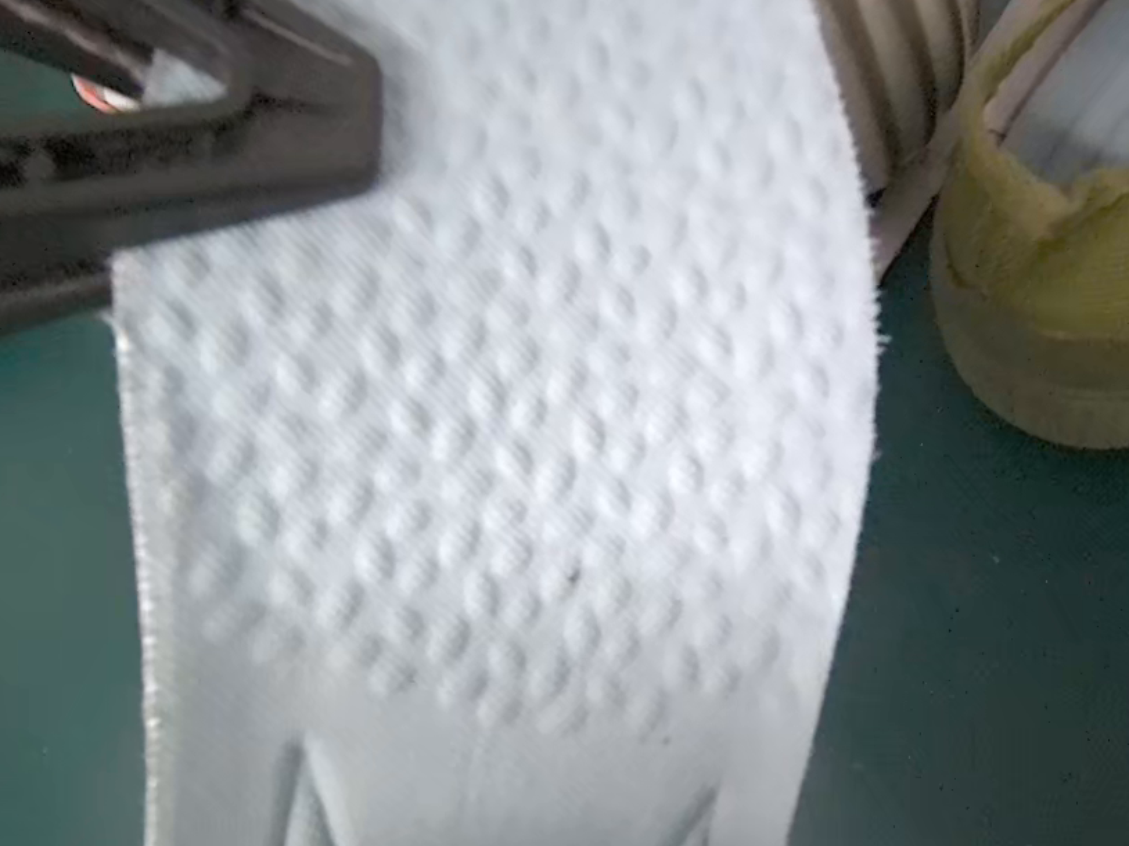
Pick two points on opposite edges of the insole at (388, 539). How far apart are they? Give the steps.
Real span ≈ 7.7 cm
Edges: (136, 539), (854, 539)
Apparent span = 854 - 136 = 718 px
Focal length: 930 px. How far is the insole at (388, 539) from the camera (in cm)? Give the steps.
Depth = focal length × real span / apparent span = 930 × 7.7 / 718 = 10.0 cm
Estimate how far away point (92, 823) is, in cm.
28.2
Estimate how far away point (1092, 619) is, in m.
0.199
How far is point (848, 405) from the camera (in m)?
0.105
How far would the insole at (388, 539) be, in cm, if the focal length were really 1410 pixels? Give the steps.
Depth = focal length × real span / apparent span = 1410 × 7.7 / 718 = 15.1 cm
